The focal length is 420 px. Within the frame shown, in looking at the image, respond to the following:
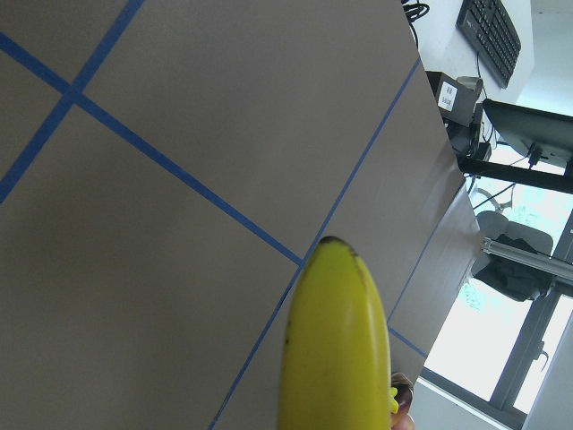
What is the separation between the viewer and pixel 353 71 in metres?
0.578

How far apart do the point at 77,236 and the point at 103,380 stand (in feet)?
0.543

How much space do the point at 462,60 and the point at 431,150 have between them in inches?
14.42

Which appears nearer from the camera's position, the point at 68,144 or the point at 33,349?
the point at 68,144

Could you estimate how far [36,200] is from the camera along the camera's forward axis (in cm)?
33.4

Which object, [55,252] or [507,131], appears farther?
[507,131]

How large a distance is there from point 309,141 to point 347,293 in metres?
0.434

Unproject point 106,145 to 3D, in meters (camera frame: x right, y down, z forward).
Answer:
(-0.157, -0.062, 0.362)

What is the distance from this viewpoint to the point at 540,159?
3.564 feet

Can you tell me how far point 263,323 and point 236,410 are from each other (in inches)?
5.50

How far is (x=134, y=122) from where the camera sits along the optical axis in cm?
37.4

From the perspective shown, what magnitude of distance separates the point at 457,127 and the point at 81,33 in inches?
36.70

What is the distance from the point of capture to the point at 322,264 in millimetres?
148

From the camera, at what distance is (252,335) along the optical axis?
0.591 meters

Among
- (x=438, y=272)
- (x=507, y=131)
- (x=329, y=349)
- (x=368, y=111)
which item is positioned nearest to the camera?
(x=329, y=349)

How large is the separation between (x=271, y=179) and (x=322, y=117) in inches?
4.55

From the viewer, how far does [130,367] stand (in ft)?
1.479

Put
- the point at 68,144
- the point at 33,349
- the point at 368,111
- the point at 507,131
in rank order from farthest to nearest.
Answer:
1. the point at 507,131
2. the point at 368,111
3. the point at 33,349
4. the point at 68,144

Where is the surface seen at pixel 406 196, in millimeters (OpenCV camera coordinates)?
(236, -39, 813)

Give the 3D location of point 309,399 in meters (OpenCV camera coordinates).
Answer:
(0.007, 0.059, 0.134)

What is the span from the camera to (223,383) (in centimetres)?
57.4

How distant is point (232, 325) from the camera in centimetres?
55.3

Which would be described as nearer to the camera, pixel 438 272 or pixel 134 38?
pixel 134 38
